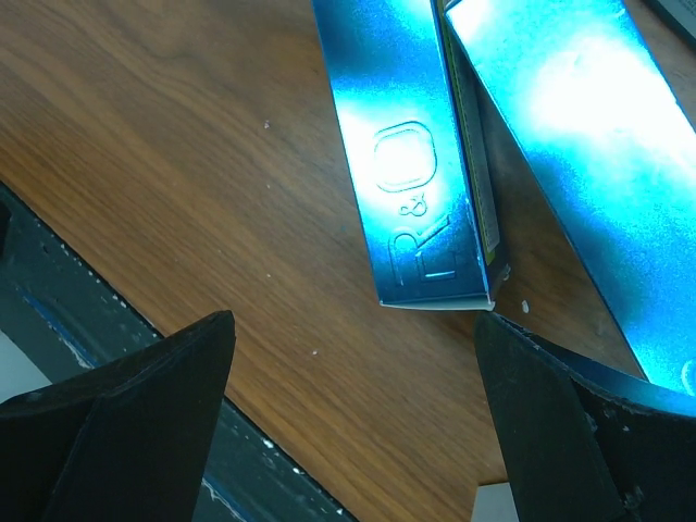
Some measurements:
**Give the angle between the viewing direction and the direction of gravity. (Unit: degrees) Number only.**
26

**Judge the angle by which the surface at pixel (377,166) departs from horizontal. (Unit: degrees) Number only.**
4

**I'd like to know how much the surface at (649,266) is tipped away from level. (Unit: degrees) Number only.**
1

